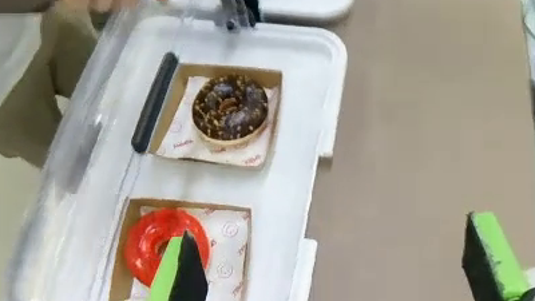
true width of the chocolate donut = 9.0 cm
